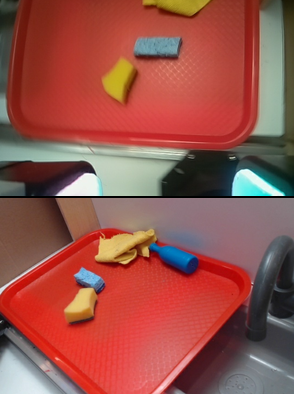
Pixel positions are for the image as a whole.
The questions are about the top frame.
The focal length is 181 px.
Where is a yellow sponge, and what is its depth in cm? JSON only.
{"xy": [120, 79], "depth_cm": 27.7}
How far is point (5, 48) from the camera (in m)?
0.321
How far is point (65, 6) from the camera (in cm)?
30.6
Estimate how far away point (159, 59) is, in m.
0.282
